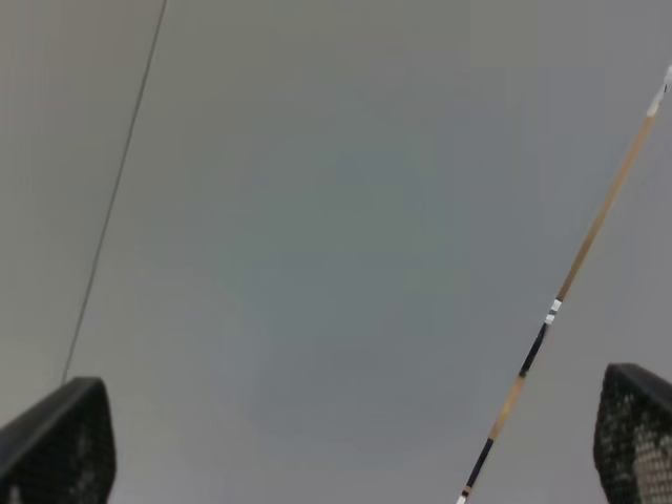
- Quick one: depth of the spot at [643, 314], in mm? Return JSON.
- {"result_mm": 448}
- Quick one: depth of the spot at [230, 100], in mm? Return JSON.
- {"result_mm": 522}
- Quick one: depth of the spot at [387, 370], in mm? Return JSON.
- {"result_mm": 512}
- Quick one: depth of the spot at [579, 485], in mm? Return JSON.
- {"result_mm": 477}
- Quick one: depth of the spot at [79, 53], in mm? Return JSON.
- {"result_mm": 558}
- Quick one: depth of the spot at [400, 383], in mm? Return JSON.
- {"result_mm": 510}
